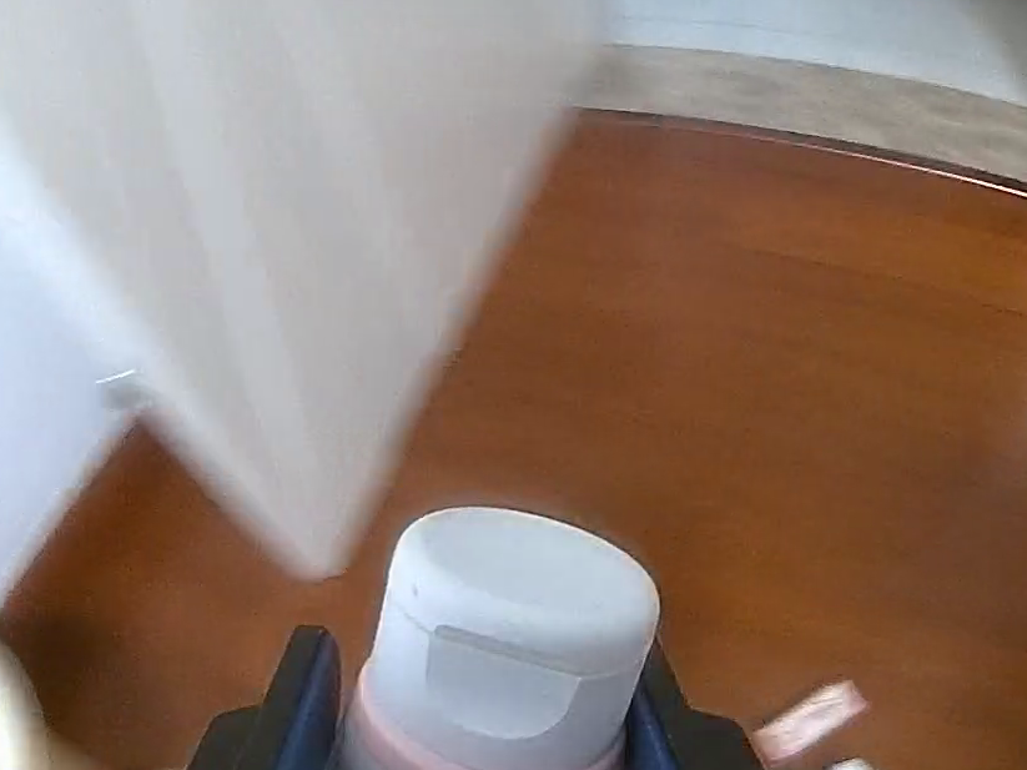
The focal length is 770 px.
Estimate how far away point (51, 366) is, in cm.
63.0
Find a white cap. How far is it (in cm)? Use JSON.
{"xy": [514, 637], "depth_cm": 9.4}
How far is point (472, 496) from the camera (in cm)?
68.5
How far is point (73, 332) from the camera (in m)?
0.641
